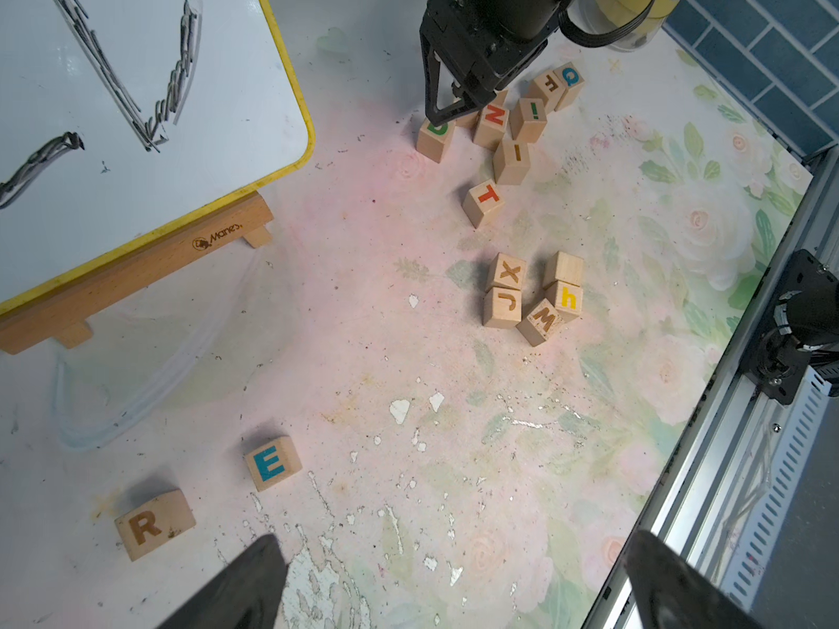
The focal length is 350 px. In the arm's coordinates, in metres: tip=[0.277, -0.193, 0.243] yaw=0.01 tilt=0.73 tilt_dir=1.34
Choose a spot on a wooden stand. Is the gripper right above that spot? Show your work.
Wooden stand: pixel (54, 315)
Spot straight below the gripper: (401, 461)
Error right in the picture ≈ -0.240 m
Error up in the picture ≈ 0.099 m
Picture right, in the arm's axes = (cos(yaw), sin(yaw)) = (cos(0.01), sin(0.01)) = (1.000, 0.010)
Picture up, in the arm's axes = (-sin(yaw), cos(yaw)) = (-0.010, 1.000)
Move = error right × picture right + error up × picture up = -0.240 × (1.000, 0.010) + 0.099 × (-0.010, 1.000) = (-0.241, 0.097) m
Target = tip + move = (0.277, -0.193) + (-0.241, 0.097) = (0.036, -0.096) m
Distance to move = √((-0.241)² + 0.097²) = 0.260 m
Lined up (within 0.02 m)? 0.260 ≥ 0.02, so no
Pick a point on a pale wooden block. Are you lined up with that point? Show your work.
Pale wooden block: pixel (502, 302)
Spot straight below the gripper: (401, 461)
Error right in the picture ≈ 0.088 m
Error up in the picture ≈ 0.134 m
Picture right, in the arm's axes = (cos(yaw), sin(yaw)) = (cos(0.01), sin(0.01)) = (1.000, 0.010)
Picture up, in the arm's axes = (-sin(yaw), cos(yaw)) = (-0.010, 1.000)
Move = error right × picture right + error up × picture up = 0.088 × (1.000, 0.010) + 0.134 × (-0.010, 1.000) = (0.087, 0.135) m
Target = tip + move = (0.277, -0.193) + (0.087, 0.135) = (0.364, -0.058) m
Distance to move = √(0.087² + 0.135²) = 0.161 m
Lined up (within 0.02 m)? 0.161 ≥ 0.02, so no
